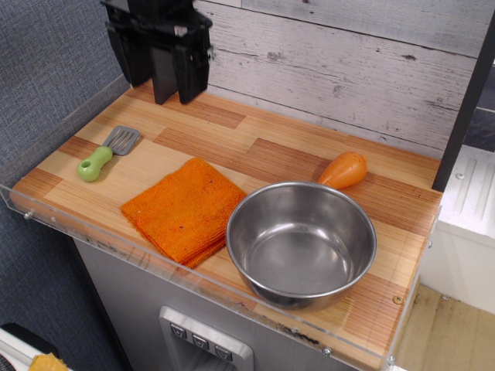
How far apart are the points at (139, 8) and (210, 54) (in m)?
0.059
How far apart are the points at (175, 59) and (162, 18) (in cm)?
2.9
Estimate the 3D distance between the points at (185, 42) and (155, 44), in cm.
3.5
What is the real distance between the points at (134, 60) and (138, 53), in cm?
0.7
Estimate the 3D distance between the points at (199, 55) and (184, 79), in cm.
2.2
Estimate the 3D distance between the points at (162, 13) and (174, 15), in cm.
0.9
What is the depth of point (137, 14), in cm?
33.8
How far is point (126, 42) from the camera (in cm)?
36.9
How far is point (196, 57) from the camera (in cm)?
34.0
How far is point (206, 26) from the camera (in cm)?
32.1
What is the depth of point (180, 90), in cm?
35.9
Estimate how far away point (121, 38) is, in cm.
36.2
